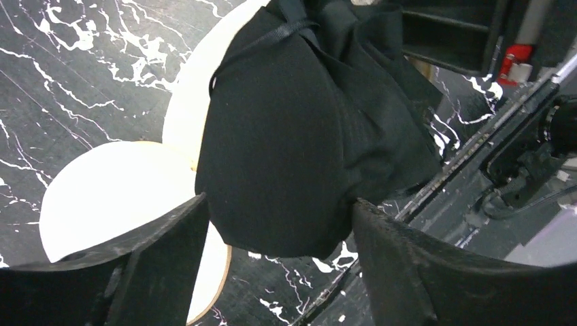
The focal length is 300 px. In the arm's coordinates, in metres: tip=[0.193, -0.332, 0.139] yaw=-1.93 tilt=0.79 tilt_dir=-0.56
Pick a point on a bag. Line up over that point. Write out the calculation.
Bag: at (317, 139)
Spot straight below the gripper: (255, 172)
Gap right in the picture ≈ 0.015 m
Gap up in the picture ≈ 0.032 m
Picture right, in the arm's axes = (cos(yaw), sin(yaw)) = (cos(-1.93), sin(-1.93)) = (-0.352, -0.936)
Picture up, in the arm's axes = (-sin(yaw), cos(yaw)) = (0.936, -0.352)
Move = gap right × picture right + gap up × picture up = 0.015 × (-0.352, -0.936) + 0.032 × (0.936, -0.352) = (0.025, -0.025) m
Goal = tip + move = (0.193, -0.332) + (0.025, -0.025) = (0.218, -0.357) m
Distance to move = √(0.025² + (-0.025)²) = 0.035 m
Lined up before moving (within 0.02 m)? 0.035 ≥ 0.02, so no
